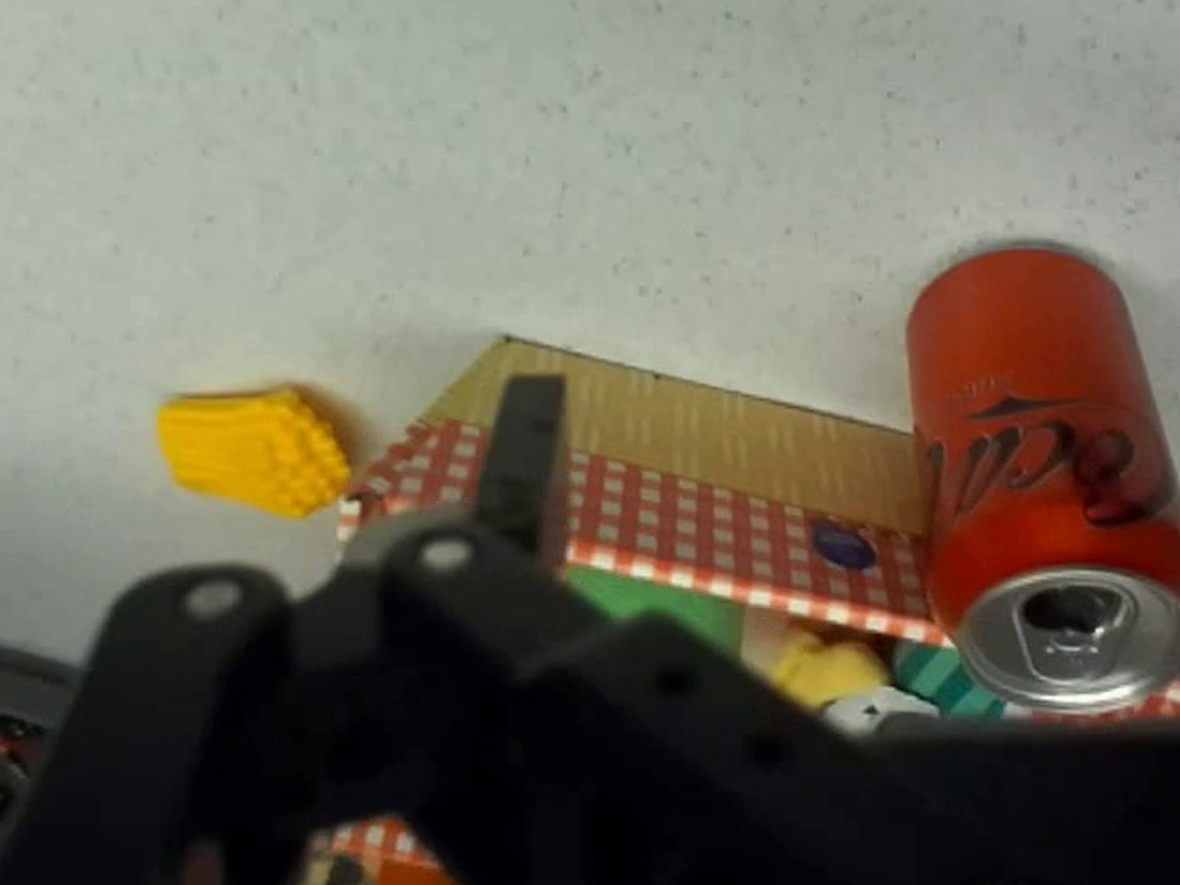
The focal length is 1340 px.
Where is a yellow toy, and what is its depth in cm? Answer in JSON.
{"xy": [244, 441], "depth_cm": 44.5}
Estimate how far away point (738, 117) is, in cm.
37.7
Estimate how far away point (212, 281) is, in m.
0.435
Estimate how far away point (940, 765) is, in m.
0.091
